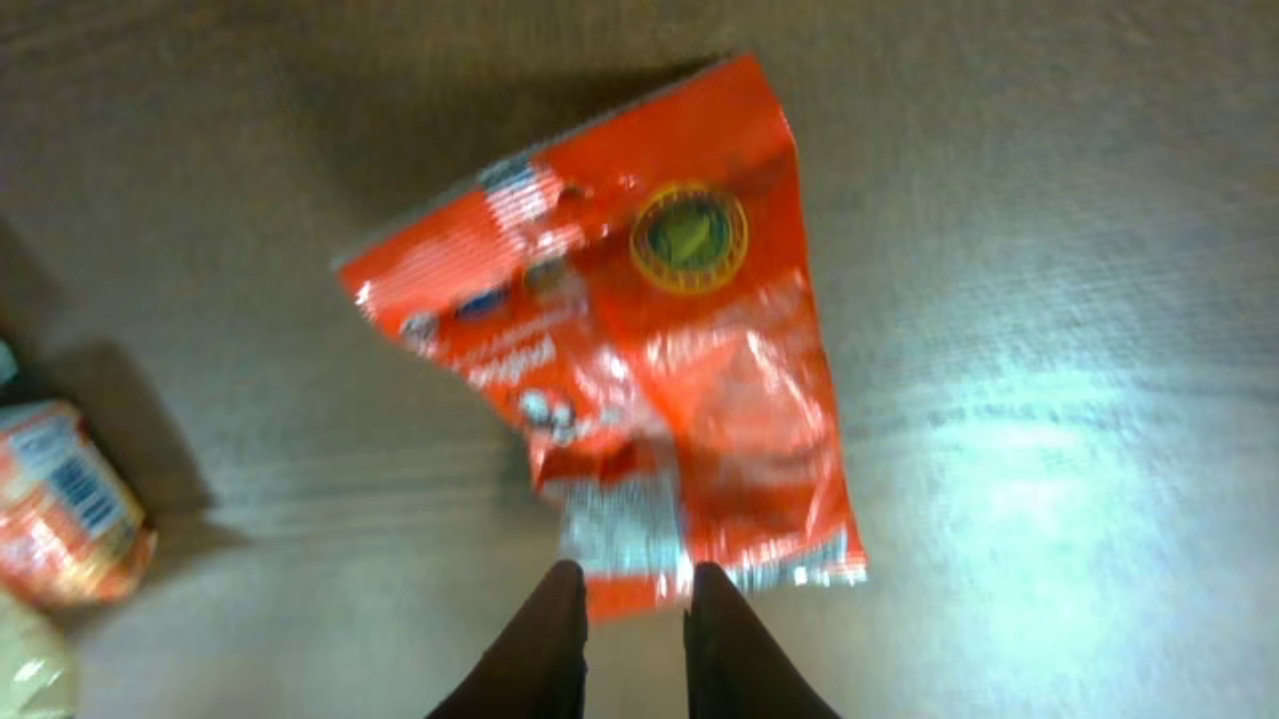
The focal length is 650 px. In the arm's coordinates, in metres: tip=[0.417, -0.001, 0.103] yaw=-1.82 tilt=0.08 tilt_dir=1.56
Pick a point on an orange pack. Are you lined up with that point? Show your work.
Orange pack: pixel (592, 280)
Where the gripper would land: (657, 389)
Gap right in the image ≈ -0.016 m
Gap up in the image ≈ 0.025 m
Image right, in the arm's axes = (cos(yaw), sin(yaw)) = (cos(-1.82), sin(-1.82)) = (-0.247, -0.969)
Image up, in the arm's axes = (-sin(yaw), cos(yaw)) = (0.969, -0.247)
Move = gap right × image right + gap up × image up = -0.016 × (-0.247, -0.969) + 0.025 × (0.969, -0.247) = (0.028, 0.009) m
Goal = tip + move = (0.417, -0.001) + (0.028, 0.009) = (0.445, 0.008) m
Length of the move = √(0.028² + 0.009²) = 0.029 m
Lined up (within 0.02 m)? 0.029 ≥ 0.02, so no
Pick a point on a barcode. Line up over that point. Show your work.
Barcode: pixel (86, 496)
Where the gripper would land: (657, 389)
Gap right in the image ≈ -0.201 m
Gap up in the image ≈ -0.070 m
Image right, in the arm's axes = (cos(yaw), sin(yaw)) = (cos(-1.82), sin(-1.82)) = (-0.247, -0.969)
Image up, in the arm's axes = (-sin(yaw), cos(yaw)) = (0.969, -0.247)
Move = gap right × image right + gap up × image up = -0.201 × (-0.247, -0.969) + (-0.070) × (0.969, -0.247) = (-0.018, 0.212) m
Goal = tip + move = (0.417, -0.001) + (-0.018, 0.212) = (0.399, 0.211) m
Length of the move = √((-0.018)² + 0.212²) = 0.213 m
Lined up before the move (within 0.02 m)? 0.213 ≥ 0.02, so no
